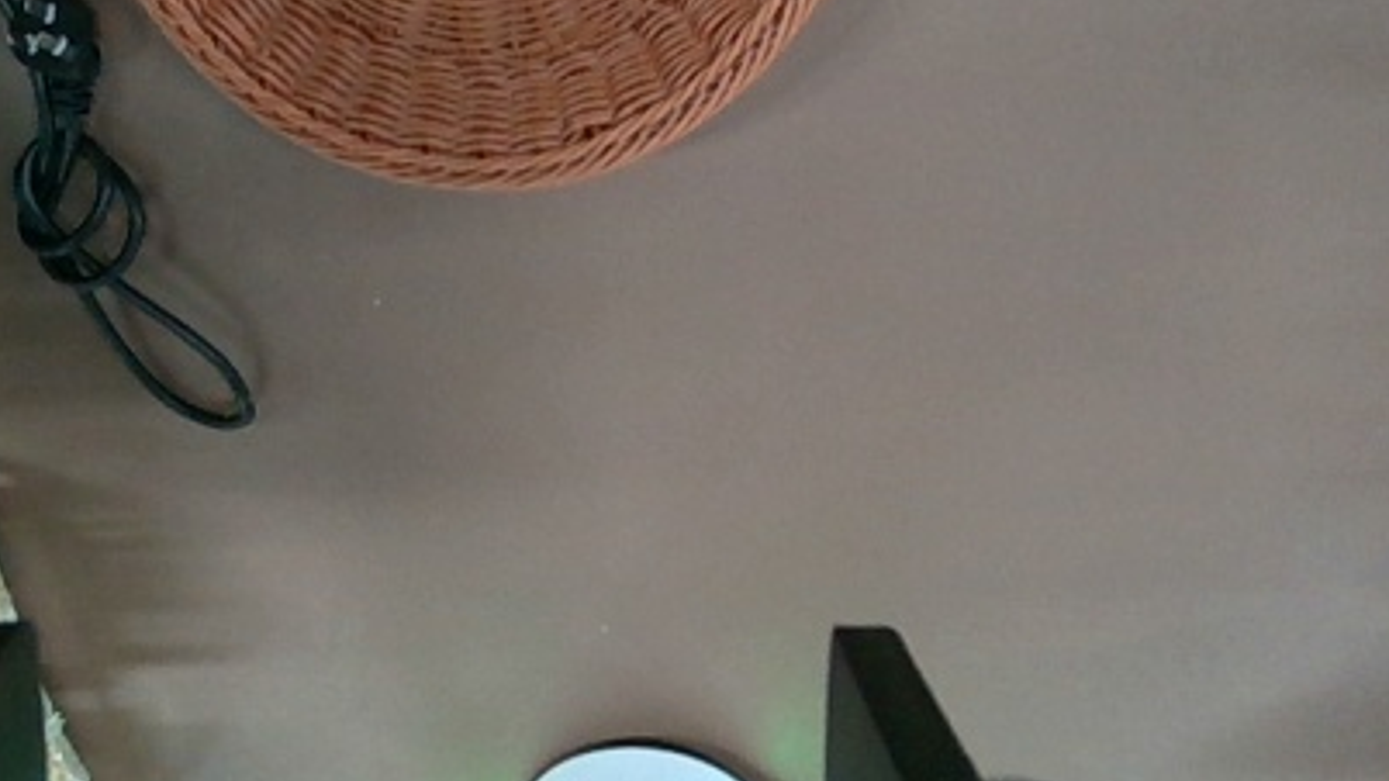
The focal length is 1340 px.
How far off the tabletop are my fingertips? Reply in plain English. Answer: I'd estimate 411 mm.
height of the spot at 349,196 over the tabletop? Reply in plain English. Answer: Its height is 0 mm.
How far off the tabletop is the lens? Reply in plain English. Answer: It's 533 mm up.
